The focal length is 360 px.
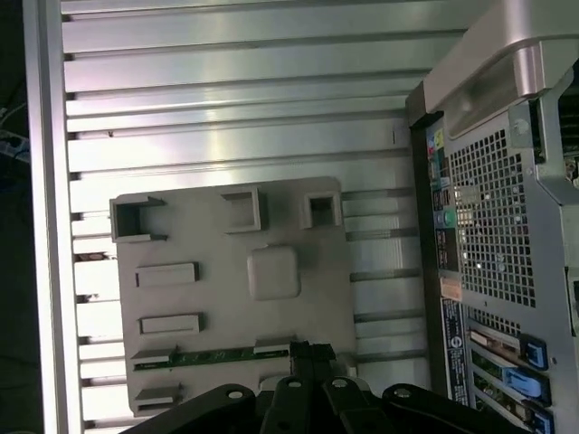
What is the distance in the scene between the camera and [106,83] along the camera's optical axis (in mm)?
351

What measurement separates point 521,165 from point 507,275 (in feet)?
0.233

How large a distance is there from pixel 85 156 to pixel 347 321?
0.300m

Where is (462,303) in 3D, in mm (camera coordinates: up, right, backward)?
(-66, 143, -291)

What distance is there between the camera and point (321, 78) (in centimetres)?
35.6

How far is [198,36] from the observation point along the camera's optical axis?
354 millimetres

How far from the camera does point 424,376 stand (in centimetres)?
34.6

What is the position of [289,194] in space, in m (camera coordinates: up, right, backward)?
(0.026, 0.002, -0.344)

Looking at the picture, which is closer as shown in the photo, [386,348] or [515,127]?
[515,127]

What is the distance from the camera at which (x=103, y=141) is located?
348 millimetres

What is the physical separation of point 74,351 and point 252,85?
31.0cm

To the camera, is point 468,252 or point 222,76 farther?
point 222,76

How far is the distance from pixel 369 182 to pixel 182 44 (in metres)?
0.230

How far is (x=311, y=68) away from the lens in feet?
1.164

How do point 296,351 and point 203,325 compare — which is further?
point 203,325

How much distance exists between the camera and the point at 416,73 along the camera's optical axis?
35.6 cm

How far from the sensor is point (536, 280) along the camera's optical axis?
20.4 cm

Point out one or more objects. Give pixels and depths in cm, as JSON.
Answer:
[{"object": "grey fixture plate", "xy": [208, 234], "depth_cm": 33.8}]
